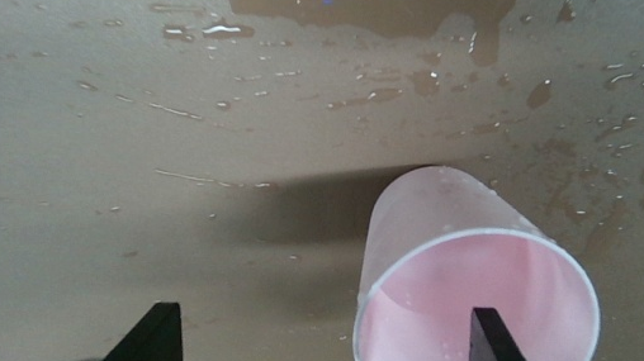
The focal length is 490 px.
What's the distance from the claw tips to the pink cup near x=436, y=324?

roughly 6.1 centimeters

